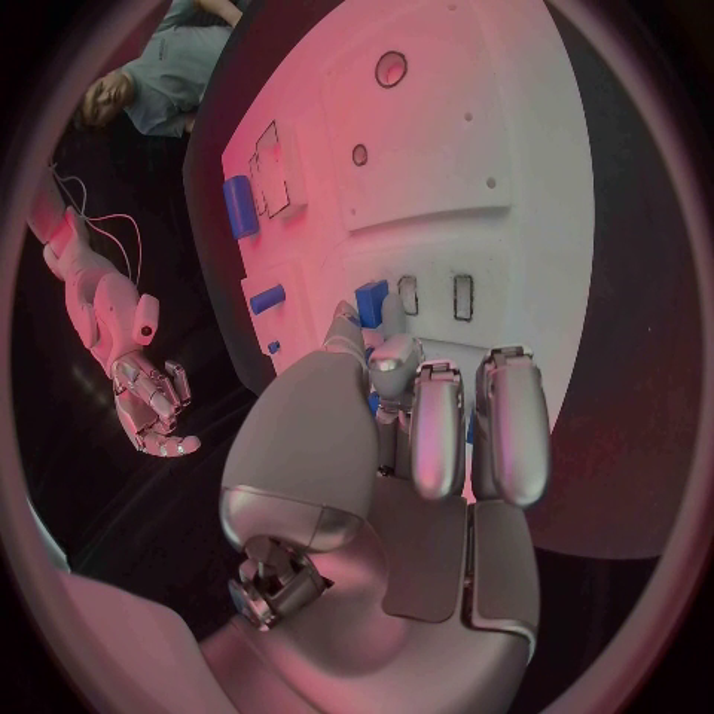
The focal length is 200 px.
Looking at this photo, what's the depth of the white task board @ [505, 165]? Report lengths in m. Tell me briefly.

Depth: 0.071 m.

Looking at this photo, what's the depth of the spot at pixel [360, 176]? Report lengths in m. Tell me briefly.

Depth: 0.117 m.

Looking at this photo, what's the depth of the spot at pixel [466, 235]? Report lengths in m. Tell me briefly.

Depth: 0.100 m.

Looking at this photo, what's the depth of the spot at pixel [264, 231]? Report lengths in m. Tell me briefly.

Depth: 0.202 m.

